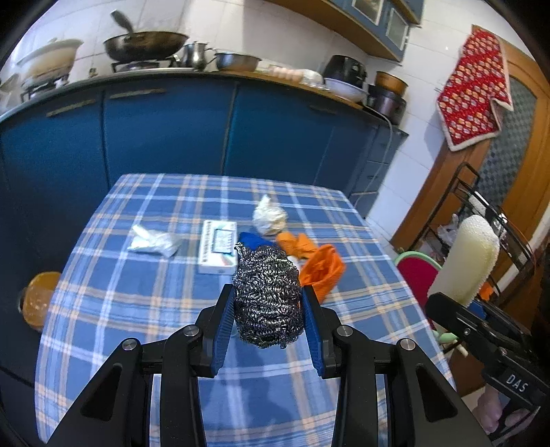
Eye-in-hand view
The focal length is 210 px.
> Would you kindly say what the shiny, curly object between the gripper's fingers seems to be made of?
It seems to be made of coiled metal strands.
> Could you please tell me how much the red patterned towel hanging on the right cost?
I'm sorry, but I can't tell the towel's price from a photo.
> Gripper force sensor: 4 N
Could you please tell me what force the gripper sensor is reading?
It reads 4 N.
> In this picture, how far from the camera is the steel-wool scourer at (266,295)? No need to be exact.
Approx. 11 centimetres.
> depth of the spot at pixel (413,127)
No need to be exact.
Approx. 109 centimetres.
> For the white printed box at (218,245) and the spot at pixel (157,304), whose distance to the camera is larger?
The white printed box at (218,245).
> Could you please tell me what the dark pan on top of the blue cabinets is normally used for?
It is normally used for cooking or frying food.
